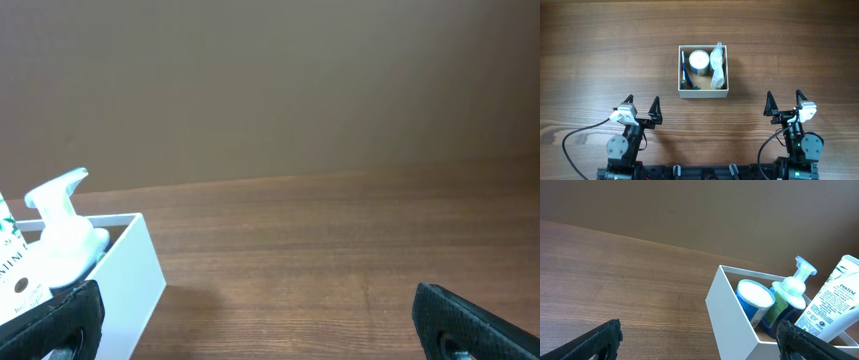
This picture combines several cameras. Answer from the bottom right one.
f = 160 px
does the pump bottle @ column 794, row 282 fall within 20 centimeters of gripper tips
No.
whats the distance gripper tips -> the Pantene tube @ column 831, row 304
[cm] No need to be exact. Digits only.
25
